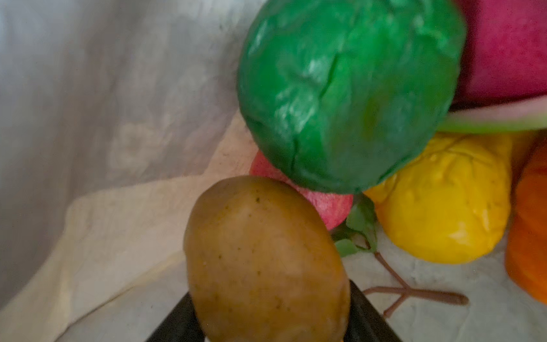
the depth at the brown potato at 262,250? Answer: 7 cm
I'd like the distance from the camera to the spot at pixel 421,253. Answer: 10 cm
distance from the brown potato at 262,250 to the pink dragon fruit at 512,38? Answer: 9 cm
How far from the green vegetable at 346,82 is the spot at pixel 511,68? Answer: 6 cm
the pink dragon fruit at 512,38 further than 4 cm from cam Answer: Yes
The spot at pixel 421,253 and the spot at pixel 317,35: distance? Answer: 10 cm
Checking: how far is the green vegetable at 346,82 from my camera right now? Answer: 6 cm
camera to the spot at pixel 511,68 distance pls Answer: 7 cm
